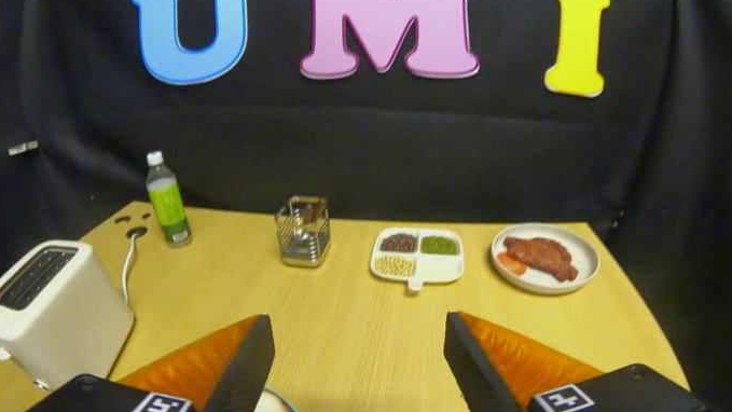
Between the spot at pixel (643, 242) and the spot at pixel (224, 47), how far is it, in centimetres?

about 116.2 cm

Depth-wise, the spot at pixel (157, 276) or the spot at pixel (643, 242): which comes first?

the spot at pixel (157, 276)

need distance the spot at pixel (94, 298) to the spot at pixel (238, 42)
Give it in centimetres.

about 62.8 cm

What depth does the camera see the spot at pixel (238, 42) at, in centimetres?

about 64.9 cm

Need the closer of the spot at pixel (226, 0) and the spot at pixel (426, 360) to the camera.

the spot at pixel (426, 360)

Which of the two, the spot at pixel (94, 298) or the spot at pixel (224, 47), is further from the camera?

the spot at pixel (224, 47)

